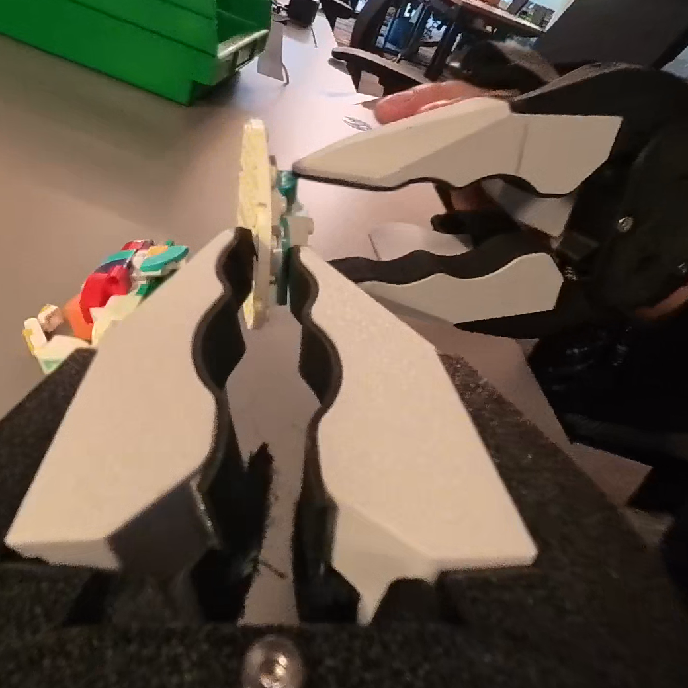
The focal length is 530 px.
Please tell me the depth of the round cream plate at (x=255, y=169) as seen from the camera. Its depth is about 5.3 in.
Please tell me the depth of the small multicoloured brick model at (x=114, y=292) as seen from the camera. Its depth is about 7.5 in.
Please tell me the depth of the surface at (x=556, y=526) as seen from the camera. Its depth is about 2.9 in.
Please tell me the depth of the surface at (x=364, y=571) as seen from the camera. Its depth is about 2.9 in.
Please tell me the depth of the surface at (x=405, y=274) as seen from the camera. Its depth is about 7.2 in.
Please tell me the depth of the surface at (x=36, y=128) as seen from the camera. Its depth is about 12.5 in.
